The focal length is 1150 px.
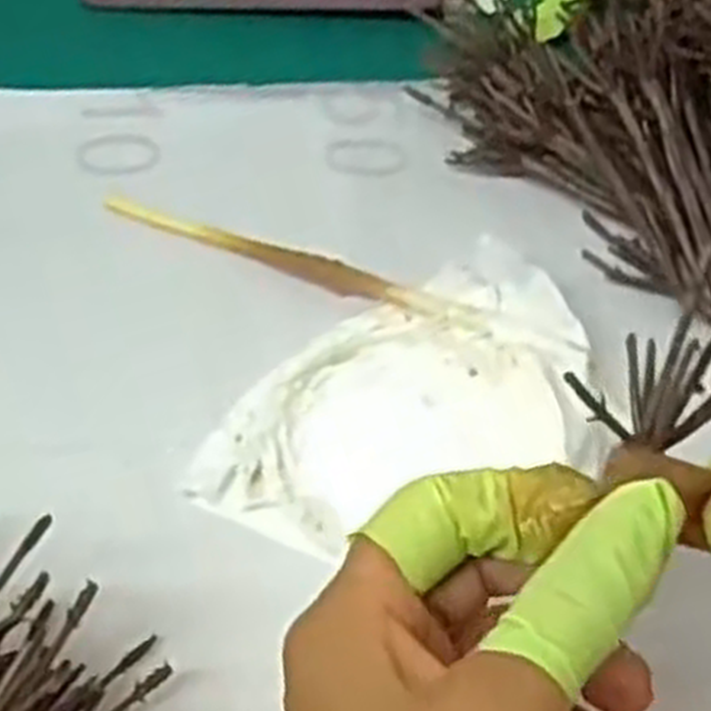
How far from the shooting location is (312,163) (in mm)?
457

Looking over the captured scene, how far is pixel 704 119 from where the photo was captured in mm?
434

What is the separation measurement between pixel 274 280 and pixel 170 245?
4.4 centimetres

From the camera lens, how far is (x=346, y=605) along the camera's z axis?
0.787 feet

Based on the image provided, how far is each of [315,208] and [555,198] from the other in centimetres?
9.1

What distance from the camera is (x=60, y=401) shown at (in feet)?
1.278

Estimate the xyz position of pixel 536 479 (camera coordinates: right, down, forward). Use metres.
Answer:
(0.041, 0.028, 0.258)

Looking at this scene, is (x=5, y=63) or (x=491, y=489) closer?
(x=491, y=489)

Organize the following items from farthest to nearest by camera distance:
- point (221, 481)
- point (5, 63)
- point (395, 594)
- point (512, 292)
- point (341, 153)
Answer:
point (5, 63) > point (341, 153) > point (512, 292) > point (221, 481) > point (395, 594)

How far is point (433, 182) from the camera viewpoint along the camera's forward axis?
1.480 ft

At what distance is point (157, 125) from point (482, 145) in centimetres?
13.1

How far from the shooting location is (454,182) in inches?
17.72

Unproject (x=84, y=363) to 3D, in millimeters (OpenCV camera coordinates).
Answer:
(-95, 3, 401)

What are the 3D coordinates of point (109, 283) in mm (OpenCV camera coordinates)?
(-90, -26, 421)

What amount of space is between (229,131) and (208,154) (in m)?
0.015

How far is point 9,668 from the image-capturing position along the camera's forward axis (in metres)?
0.272

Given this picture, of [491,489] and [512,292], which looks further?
[512,292]

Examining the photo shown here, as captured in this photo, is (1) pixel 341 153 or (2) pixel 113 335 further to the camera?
(1) pixel 341 153

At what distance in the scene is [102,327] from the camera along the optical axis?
410 millimetres

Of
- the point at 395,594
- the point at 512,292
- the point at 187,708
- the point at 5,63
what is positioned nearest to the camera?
the point at 395,594

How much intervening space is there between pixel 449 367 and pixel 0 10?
0.266 metres

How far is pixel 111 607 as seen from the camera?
0.336 metres

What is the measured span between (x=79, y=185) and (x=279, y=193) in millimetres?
78
